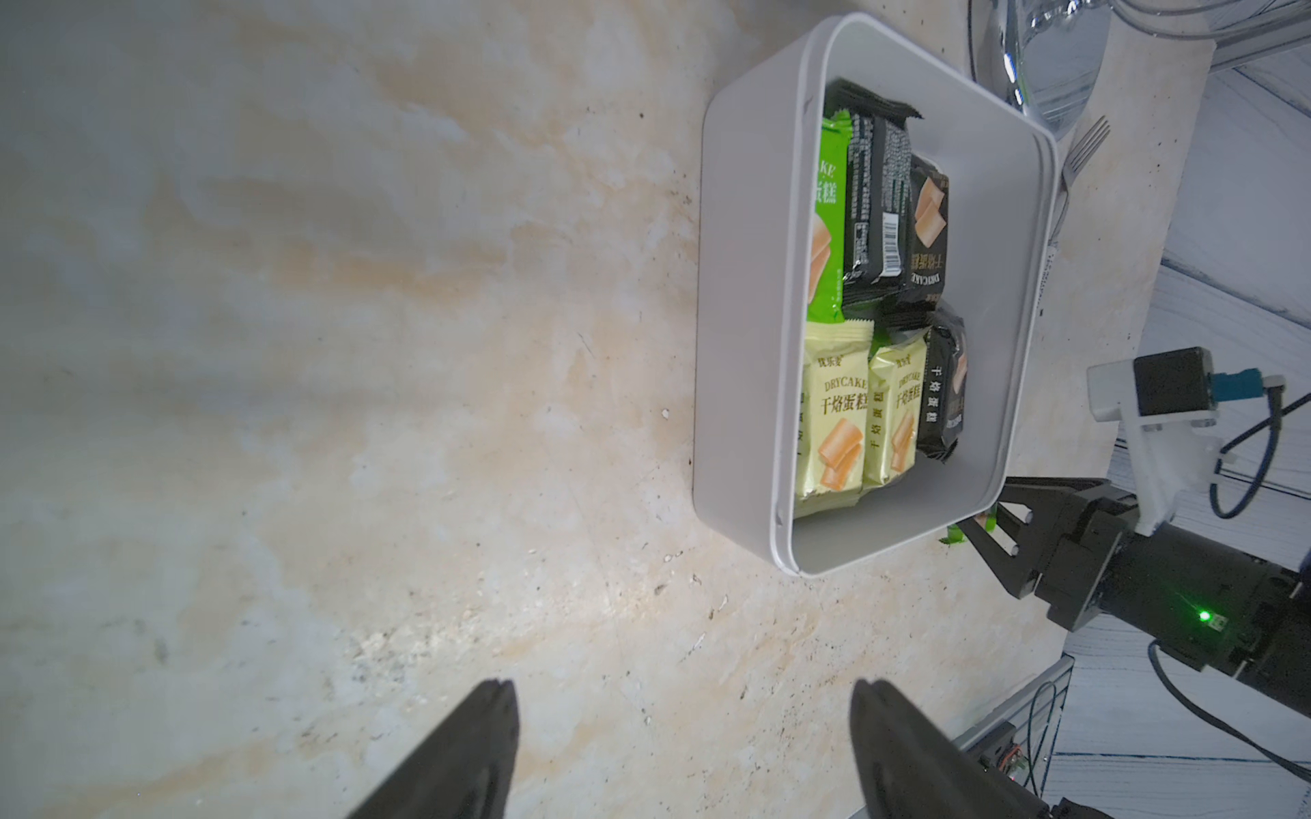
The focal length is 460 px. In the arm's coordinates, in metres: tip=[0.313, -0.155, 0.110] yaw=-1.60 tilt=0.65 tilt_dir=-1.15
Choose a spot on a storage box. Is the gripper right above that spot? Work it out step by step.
Storage box: at (990, 149)
Spot straight below the gripper: (521, 524)
Gap right in the image ≈ 0.234 m
Gap up in the image ≈ 0.150 m
Image right, in the arm's axes = (cos(yaw), sin(yaw)) = (cos(-1.60), sin(-1.60)) = (-0.029, -1.000)
Image up, in the arm's axes = (-sin(yaw), cos(yaw)) = (1.000, -0.029)
Move = gap right × image right + gap up × image up = 0.234 × (-0.029, -1.000) + 0.150 × (1.000, -0.029) = (0.143, -0.238) m
Target = tip + move = (0.313, -0.155) + (0.143, -0.238) = (0.456, -0.393) m
Length of the move = √(0.143² + (-0.238)²) = 0.278 m
Lined up (within 0.02 m)? 0.278 ≥ 0.02, so no
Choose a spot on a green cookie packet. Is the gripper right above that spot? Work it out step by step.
Green cookie packet: at (835, 129)
Spot straight below the gripper: (521, 524)
Gap right in the image ≈ 0.119 m
Gap up in the image ≈ 0.138 m
Image right, in the arm's axes = (cos(yaw), sin(yaw)) = (cos(-1.60), sin(-1.60)) = (-0.029, -1.000)
Image up, in the arm's axes = (-sin(yaw), cos(yaw)) = (1.000, -0.029)
Move = gap right × image right + gap up × image up = 0.119 × (-0.029, -1.000) + 0.138 × (1.000, -0.029) = (0.135, -0.123) m
Target = tip + move = (0.313, -0.155) + (0.135, -0.123) = (0.448, -0.278) m
Length of the move = √(0.135² + (-0.123)²) = 0.183 m
Lined up (within 0.02 m)? 0.183 ≥ 0.02, so no
